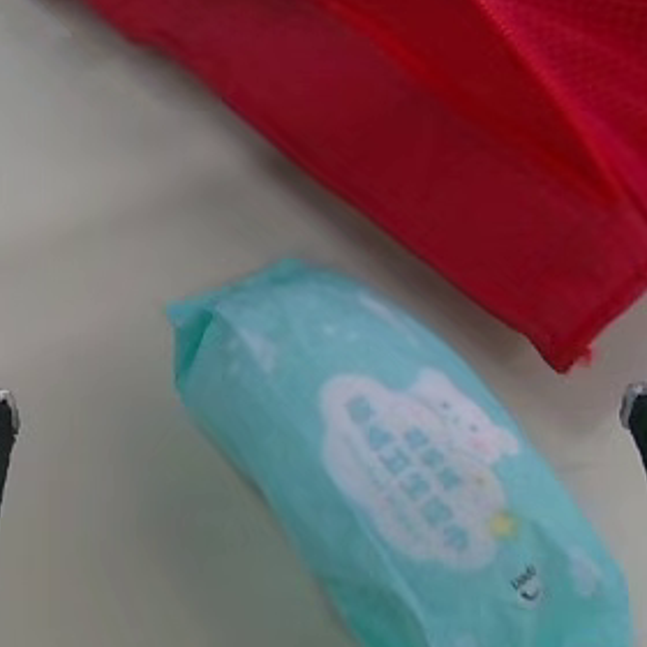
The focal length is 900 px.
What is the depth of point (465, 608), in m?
0.137
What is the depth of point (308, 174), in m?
0.216
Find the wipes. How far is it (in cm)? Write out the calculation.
Position in the image: (410, 484)
Opposite edges: (311, 568), (513, 422)
Size in the image = sqrt((513 - 311)^2 + (568 - 422)^2) = 249 px
Physical size ≈ 4.4 cm
Depth = focal length * physical size / size in the image = 900 * 4.4 / 249 = 15.9 cm
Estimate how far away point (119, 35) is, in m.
0.244
